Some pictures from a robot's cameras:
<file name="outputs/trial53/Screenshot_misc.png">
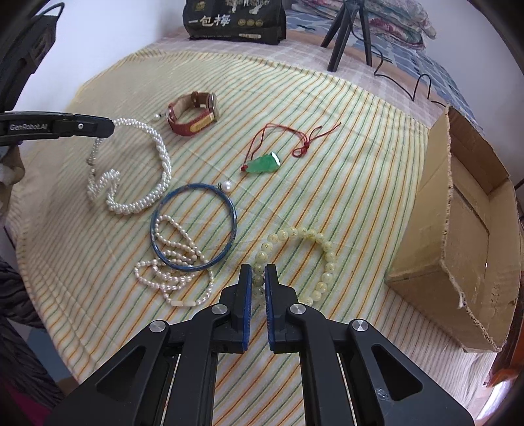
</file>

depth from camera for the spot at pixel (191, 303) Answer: Roughly 4.8 inches from the viewpoint.
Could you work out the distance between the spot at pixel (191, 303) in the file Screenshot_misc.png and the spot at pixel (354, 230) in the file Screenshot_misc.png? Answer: Roughly 5.1 inches.
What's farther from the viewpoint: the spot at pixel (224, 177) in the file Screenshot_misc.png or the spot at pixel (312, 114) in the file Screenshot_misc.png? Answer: The spot at pixel (312, 114) in the file Screenshot_misc.png is further.
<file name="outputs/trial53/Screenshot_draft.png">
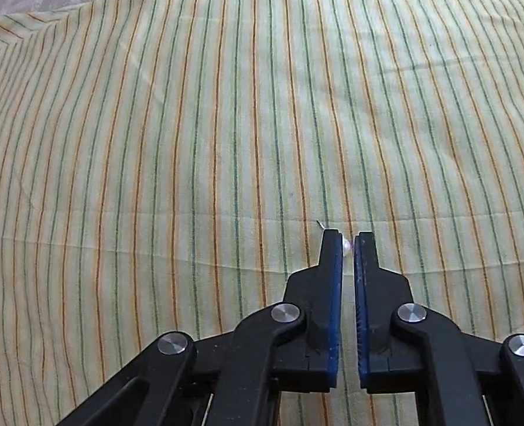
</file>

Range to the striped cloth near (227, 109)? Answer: I'd say 6.4 inches.
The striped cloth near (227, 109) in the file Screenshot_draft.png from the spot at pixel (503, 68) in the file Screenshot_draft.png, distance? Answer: 6.1 inches or so.
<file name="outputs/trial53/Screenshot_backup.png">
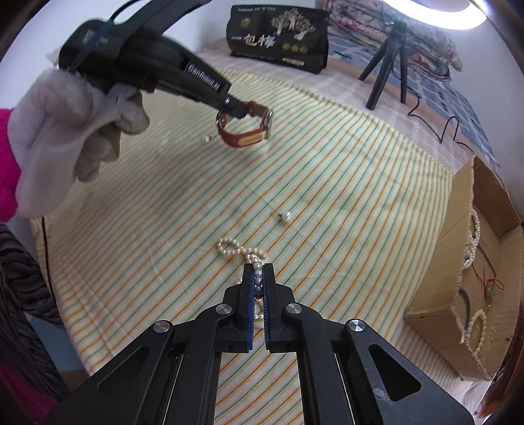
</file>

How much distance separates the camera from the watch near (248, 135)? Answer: Roughly 6.7 inches.
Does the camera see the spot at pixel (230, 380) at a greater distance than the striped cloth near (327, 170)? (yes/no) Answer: No.
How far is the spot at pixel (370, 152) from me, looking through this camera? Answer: Its depth is about 8.4 inches.
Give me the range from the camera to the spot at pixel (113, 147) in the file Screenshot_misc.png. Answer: It's roughly 7.2 inches from the lens.
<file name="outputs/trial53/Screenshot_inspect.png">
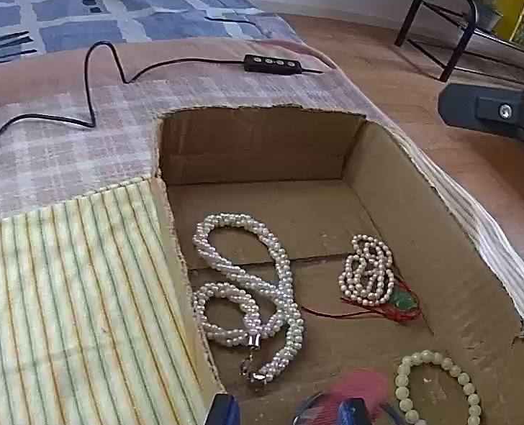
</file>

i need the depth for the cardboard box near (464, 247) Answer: That's 10.1 inches.
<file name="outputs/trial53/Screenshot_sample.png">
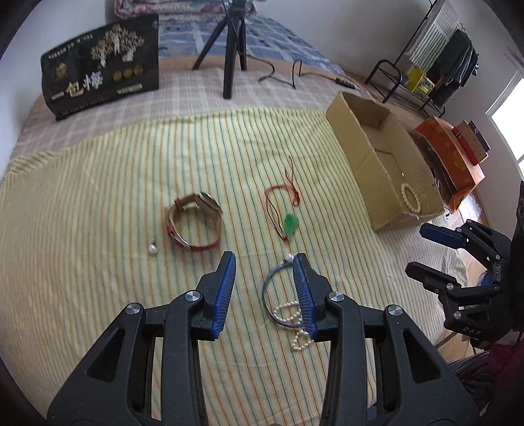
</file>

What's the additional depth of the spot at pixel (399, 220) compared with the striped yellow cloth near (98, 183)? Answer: It's 1.6 inches farther away.
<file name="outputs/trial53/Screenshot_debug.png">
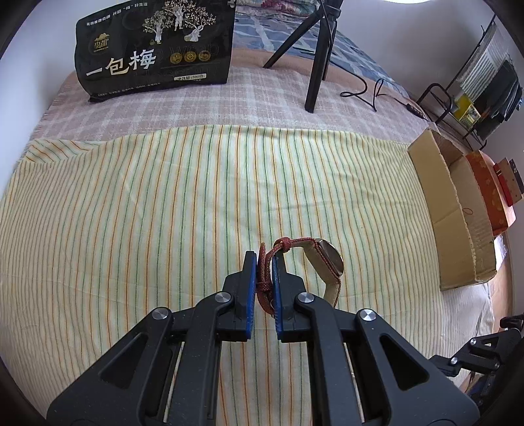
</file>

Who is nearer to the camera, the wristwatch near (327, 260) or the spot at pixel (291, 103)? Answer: The wristwatch near (327, 260) is the nearer one.
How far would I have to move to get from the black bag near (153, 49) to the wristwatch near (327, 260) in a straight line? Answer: Best guess: 12.1 inches.
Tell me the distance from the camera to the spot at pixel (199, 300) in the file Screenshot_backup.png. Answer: Somewhere near 5.7 inches.
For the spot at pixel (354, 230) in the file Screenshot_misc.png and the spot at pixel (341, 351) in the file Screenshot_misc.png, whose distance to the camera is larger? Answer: My answer is the spot at pixel (354, 230) in the file Screenshot_misc.png.
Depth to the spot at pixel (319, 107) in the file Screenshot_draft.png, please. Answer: Approximately 6.4 inches.
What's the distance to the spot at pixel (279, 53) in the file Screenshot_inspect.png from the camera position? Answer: The depth is 22.2 inches.
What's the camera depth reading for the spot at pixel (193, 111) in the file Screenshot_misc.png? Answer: I'd estimate 7.8 inches.
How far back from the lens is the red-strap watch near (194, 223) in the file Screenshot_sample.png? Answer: Somewhere near 7.8 inches.
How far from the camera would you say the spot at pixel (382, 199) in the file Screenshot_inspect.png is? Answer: 12.7 inches, roughly.
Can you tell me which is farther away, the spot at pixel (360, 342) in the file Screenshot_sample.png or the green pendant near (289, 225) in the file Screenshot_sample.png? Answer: Farther: the green pendant near (289, 225) in the file Screenshot_sample.png
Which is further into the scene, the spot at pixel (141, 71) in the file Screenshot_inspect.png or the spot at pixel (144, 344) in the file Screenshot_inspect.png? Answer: The spot at pixel (141, 71) in the file Screenshot_inspect.png, I'd say.
